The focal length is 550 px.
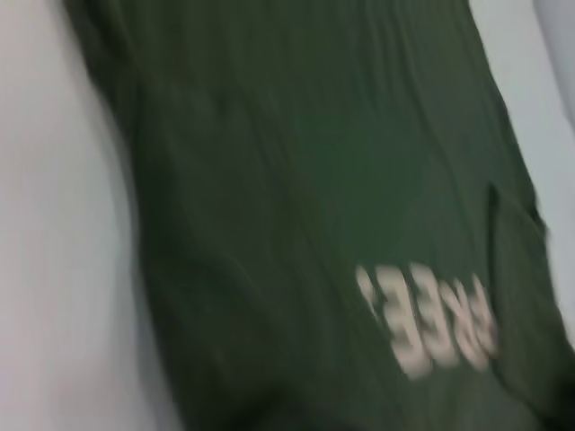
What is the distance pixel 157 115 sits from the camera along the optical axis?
22.0 centimetres

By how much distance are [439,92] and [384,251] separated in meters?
0.199

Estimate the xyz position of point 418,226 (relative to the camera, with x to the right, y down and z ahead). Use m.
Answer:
(0.090, 0.005, 0.361)

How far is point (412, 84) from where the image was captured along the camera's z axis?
1.392 ft

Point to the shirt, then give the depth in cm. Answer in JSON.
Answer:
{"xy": [314, 180], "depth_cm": 29.0}

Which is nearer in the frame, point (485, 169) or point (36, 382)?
point (36, 382)

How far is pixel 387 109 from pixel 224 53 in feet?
0.506

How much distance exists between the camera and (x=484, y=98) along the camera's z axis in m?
0.543

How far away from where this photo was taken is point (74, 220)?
0.186 m

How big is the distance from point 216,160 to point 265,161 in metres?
0.032

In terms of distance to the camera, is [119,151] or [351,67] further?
[351,67]

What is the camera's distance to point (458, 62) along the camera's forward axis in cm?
52.0

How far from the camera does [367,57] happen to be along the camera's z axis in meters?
0.380

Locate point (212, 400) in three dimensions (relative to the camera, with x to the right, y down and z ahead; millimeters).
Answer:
(-25, 67, 202)

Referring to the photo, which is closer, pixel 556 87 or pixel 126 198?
pixel 126 198

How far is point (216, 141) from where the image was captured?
240 millimetres

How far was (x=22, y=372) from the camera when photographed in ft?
0.524

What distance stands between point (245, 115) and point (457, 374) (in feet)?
0.685
